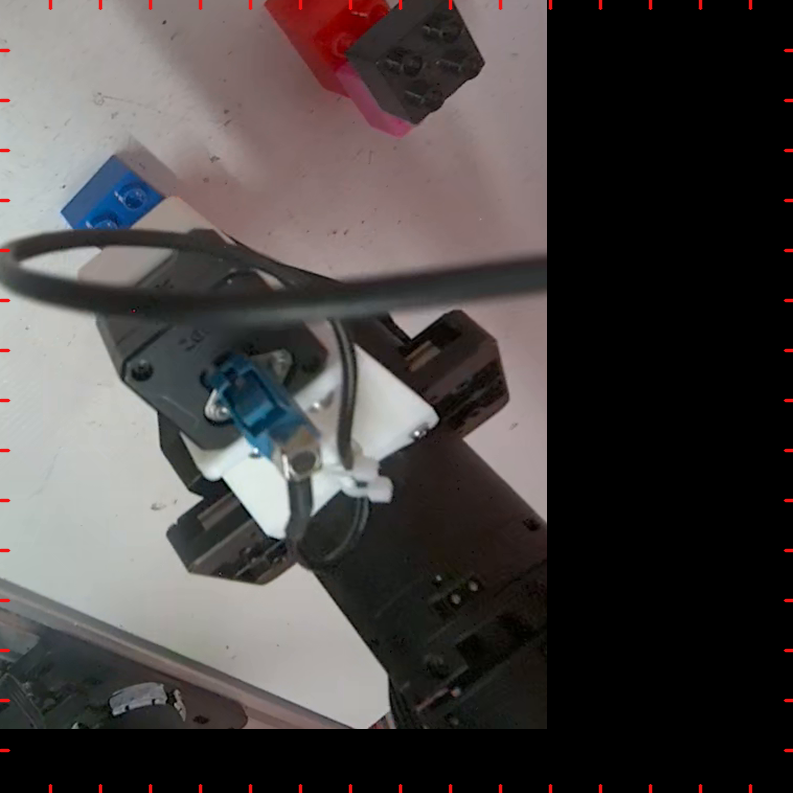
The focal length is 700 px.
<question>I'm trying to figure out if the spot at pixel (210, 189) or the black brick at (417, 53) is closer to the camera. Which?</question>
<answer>The black brick at (417, 53) is the nearer one.</answer>
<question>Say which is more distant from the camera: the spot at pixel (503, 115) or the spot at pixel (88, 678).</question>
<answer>It's the spot at pixel (88, 678).</answer>
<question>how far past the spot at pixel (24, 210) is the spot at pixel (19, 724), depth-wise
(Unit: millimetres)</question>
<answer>The gap is 160 millimeters.</answer>
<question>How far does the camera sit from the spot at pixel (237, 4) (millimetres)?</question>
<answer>256 millimeters from the camera.</answer>
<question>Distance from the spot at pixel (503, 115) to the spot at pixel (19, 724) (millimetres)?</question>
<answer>Somewhere around 418 millimeters.</answer>
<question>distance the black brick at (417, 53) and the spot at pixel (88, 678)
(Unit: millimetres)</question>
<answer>The distance is about 385 millimeters.</answer>
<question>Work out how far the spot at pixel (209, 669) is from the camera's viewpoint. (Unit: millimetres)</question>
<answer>Its depth is about 506 millimeters.</answer>
